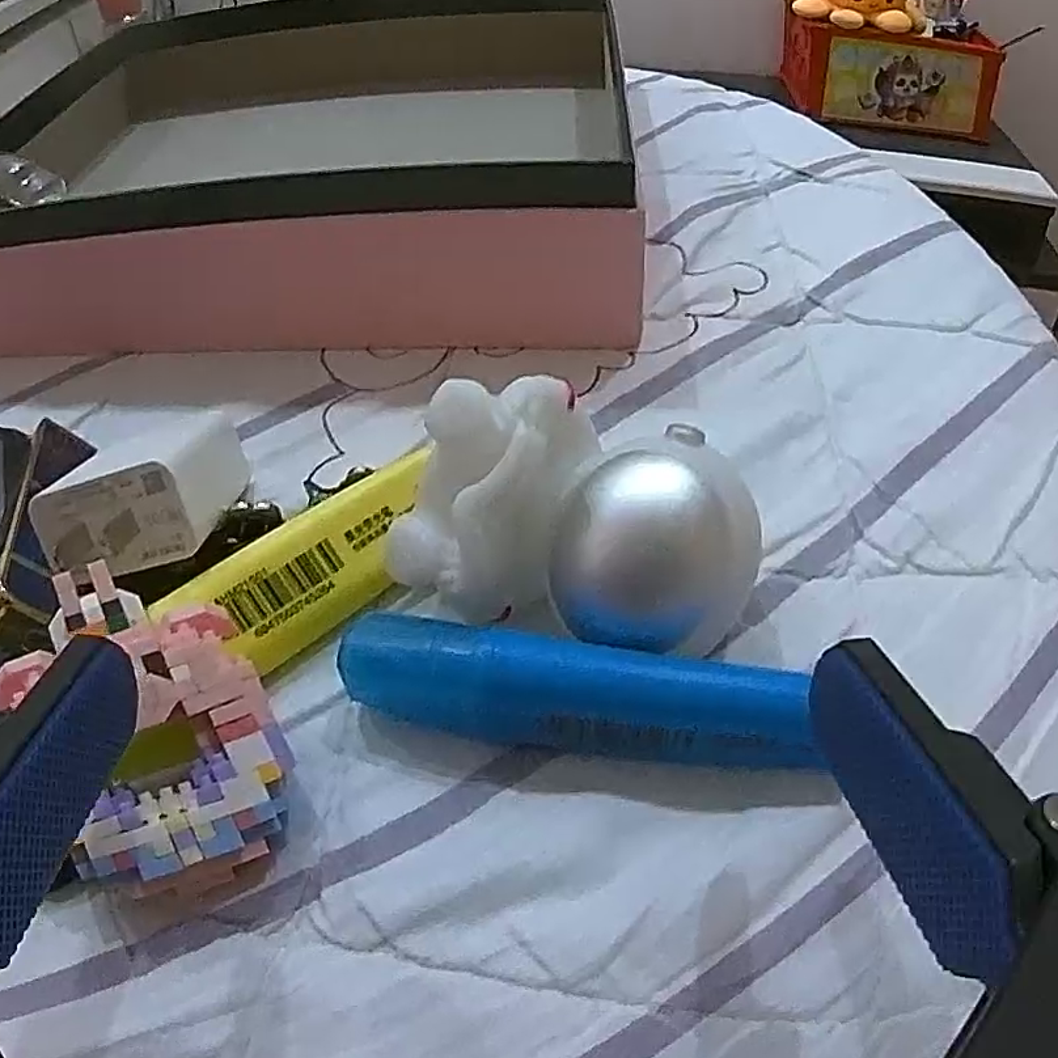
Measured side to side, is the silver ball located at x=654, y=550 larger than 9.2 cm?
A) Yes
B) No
B) No
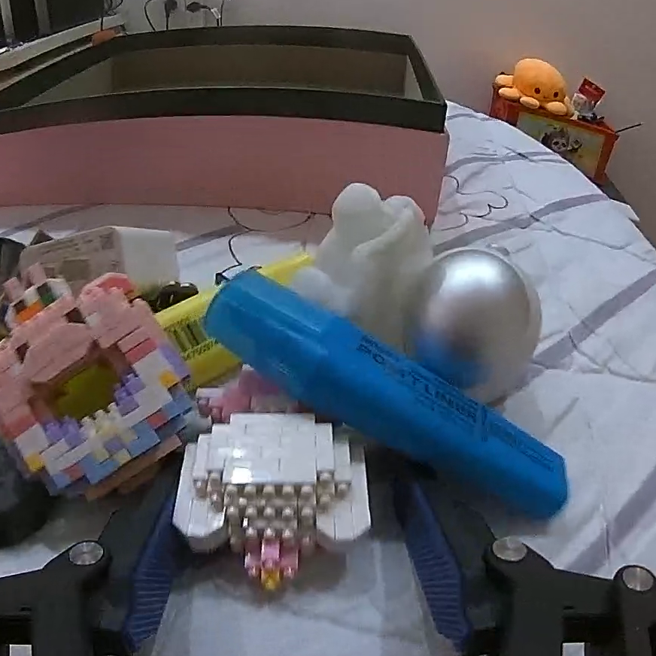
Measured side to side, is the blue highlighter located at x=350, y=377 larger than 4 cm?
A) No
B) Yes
A) No
